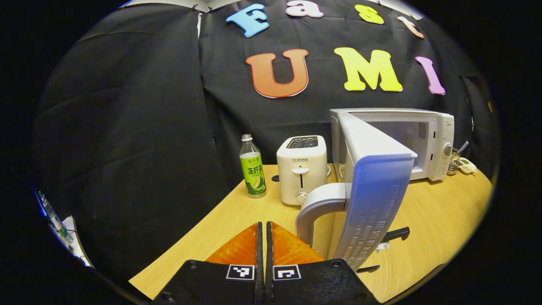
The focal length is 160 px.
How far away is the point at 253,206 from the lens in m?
0.39

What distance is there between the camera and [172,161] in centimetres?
58.8

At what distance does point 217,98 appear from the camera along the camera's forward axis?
683mm

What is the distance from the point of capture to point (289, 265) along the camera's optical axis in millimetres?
64

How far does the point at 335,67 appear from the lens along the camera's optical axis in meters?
0.60

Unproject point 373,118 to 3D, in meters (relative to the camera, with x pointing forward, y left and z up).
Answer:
(0.311, -0.244, 0.093)

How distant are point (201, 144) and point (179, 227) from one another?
48.9 cm

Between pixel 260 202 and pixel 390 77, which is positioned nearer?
pixel 260 202

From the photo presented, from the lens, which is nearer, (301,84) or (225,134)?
(301,84)

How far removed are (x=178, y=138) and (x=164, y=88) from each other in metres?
0.27

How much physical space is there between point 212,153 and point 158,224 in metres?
0.49

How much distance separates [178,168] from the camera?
1.998ft

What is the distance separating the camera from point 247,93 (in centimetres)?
68.1

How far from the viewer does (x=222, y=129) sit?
0.75 m

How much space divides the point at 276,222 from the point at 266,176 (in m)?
0.27

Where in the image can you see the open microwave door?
[373, 193]

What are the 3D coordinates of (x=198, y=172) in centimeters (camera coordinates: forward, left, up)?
(68.6, 34.3, -10.9)
